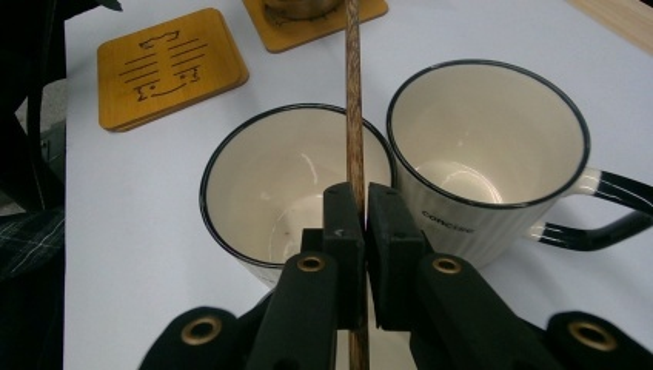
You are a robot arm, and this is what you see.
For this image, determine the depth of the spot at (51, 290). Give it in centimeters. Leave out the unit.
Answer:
29.3
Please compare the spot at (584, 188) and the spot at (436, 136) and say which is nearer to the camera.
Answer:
spot at (584, 188)
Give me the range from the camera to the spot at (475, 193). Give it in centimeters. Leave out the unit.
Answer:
22.9
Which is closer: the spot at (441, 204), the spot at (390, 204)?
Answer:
spot at (390, 204)
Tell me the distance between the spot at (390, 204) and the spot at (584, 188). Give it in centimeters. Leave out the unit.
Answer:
11.0
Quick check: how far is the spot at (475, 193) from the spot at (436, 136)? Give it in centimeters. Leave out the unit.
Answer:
5.1
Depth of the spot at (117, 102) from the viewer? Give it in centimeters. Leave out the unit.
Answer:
32.6
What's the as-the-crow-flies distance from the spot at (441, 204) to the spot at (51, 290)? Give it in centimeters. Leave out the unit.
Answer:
33.9
